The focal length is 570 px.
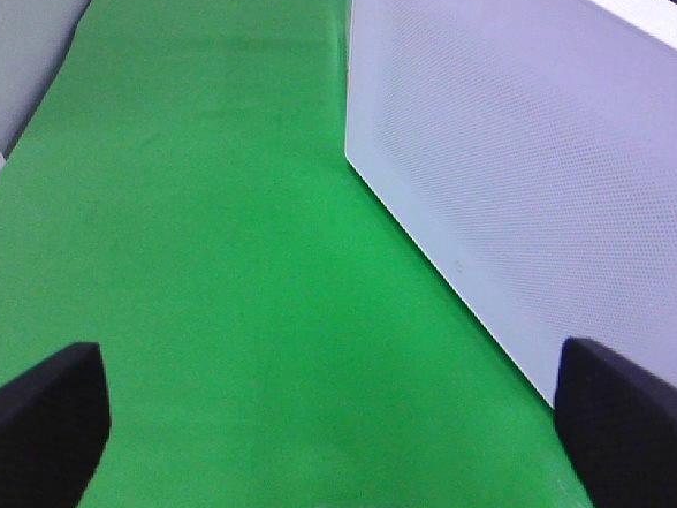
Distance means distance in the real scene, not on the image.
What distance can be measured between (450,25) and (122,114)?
1.269 feet

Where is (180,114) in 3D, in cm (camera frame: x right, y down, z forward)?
(-16.2, -14.3, 57.8)

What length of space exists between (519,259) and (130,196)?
339 mm

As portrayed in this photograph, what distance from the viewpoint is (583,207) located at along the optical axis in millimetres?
280

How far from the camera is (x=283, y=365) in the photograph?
396 mm

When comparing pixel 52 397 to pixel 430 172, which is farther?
pixel 430 172

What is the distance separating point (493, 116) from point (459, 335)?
0.165 m

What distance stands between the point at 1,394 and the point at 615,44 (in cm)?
24.2

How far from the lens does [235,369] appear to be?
1.295ft

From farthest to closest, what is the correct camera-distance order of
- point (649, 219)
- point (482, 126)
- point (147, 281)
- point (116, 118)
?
point (116, 118) > point (147, 281) > point (482, 126) > point (649, 219)

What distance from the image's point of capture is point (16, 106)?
1.986 feet

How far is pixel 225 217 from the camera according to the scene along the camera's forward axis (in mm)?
486

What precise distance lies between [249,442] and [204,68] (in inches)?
17.02

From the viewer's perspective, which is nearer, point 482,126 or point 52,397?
point 52,397

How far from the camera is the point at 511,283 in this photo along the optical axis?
357 mm

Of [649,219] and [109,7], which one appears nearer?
[649,219]

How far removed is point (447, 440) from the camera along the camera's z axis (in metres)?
0.362

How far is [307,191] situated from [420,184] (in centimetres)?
12.8

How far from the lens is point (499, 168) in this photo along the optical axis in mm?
326

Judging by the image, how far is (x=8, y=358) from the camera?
0.401m

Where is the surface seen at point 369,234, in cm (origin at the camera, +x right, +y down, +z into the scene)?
(2.5, -1.6, 47.1)

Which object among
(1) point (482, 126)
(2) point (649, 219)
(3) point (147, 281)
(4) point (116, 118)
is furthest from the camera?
(4) point (116, 118)

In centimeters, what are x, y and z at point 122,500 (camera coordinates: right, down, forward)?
(-12.7, 14.5, 34.2)
